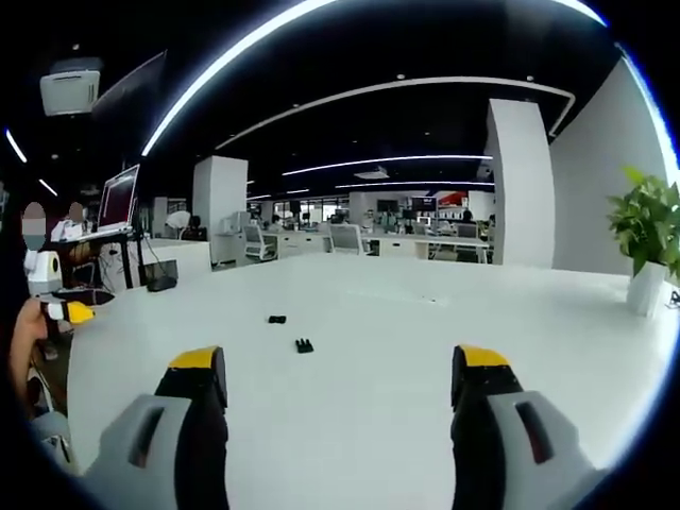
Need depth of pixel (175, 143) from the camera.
346.9 centimetres.

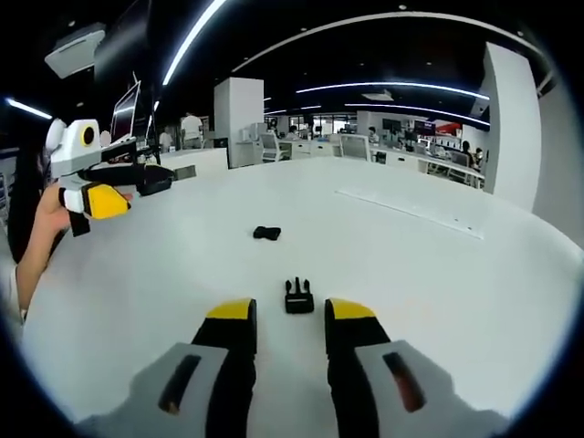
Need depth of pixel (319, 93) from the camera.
469.9 centimetres.

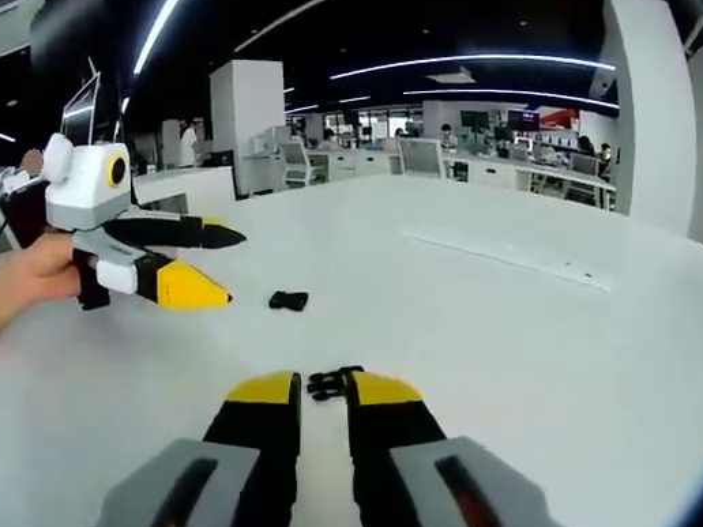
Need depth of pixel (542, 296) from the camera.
22.6 centimetres.

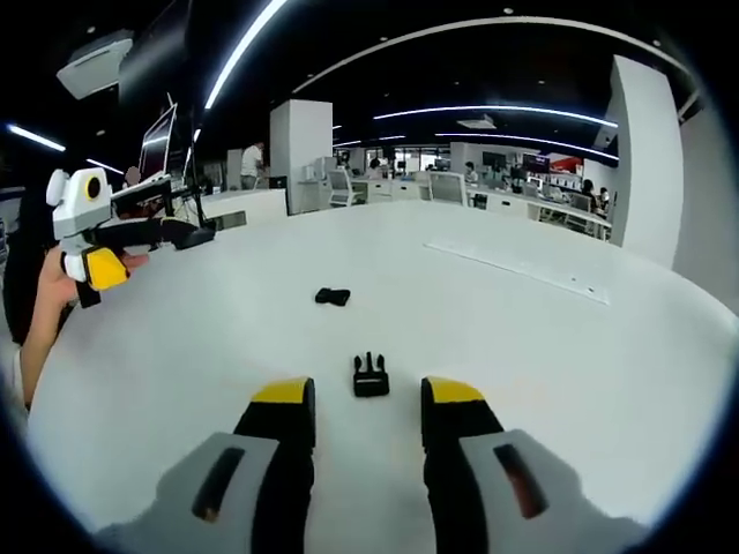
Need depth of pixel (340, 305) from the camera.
21.3 centimetres.

